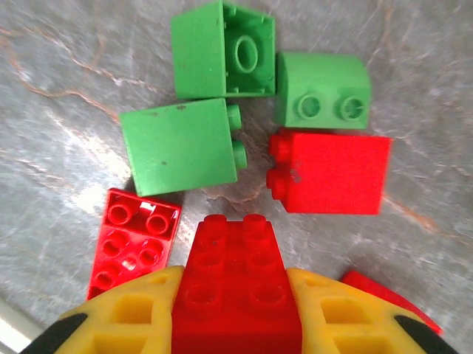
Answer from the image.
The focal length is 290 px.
Does the green brick at 181,149 measure less than 0.02 m from side to side? Yes or no?
=> no
Nearer to camera: the red lego at 235,307, or the green brick at 181,149?
=> the red lego
Please compute the straight-line distance between the green brick at 181,149 and the red lego at 235,307. No need to be exact.
=> ~0.06 m
